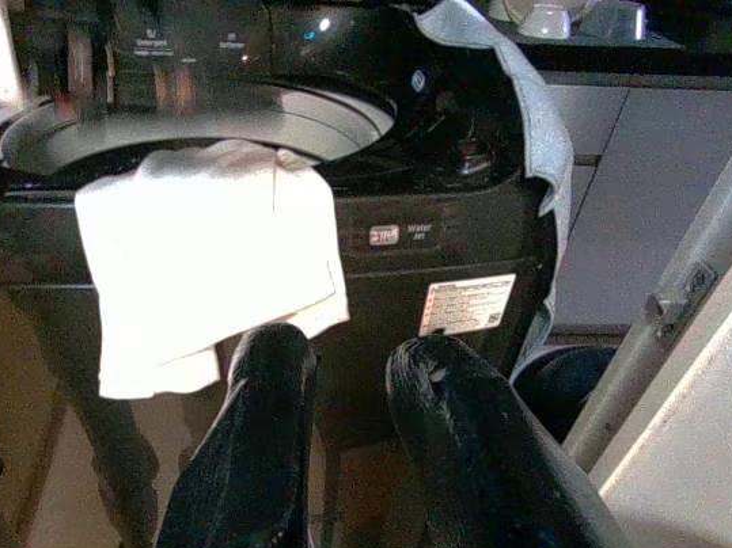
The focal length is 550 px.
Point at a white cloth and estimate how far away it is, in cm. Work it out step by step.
Pixel: (211, 243)
Opposite edges: (94, 282), (337, 248)
Apparent size = √((337 − 94)² + (282 − 248)²) = 245 px
Physical size ≈ 14.9 cm
Depth = focal length × physical size / apparent size = 550 × 14.9 / 245 = 33.4 cm
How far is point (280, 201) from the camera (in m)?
0.324
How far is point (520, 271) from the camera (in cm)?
37.7
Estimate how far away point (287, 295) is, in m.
0.326
